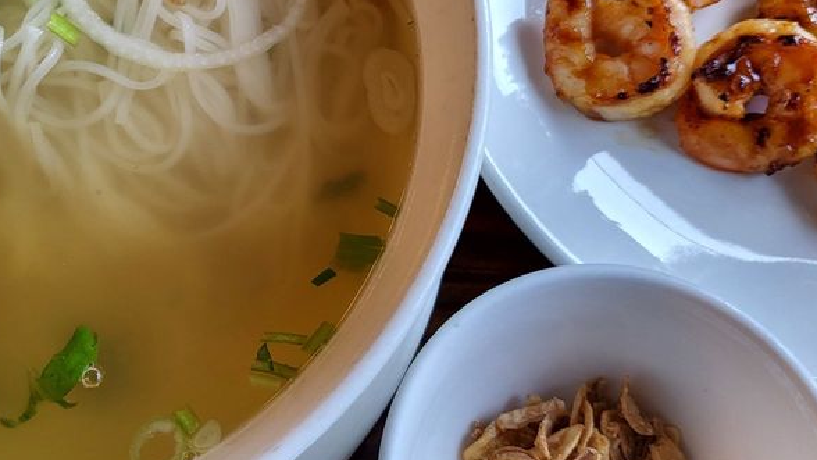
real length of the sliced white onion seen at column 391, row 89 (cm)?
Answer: 2.0 centimeters end to end.
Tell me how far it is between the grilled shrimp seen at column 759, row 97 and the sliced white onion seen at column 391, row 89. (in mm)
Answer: That's roughly 96 millimeters.
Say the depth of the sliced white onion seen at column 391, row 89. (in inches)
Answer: Around 11.9 inches.
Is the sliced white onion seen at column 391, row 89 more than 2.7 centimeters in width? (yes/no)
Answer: no
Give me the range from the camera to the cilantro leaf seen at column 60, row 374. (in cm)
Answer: It's about 27.8 centimeters away.
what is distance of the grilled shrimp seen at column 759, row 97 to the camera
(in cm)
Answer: About 32.6 centimeters from the camera.
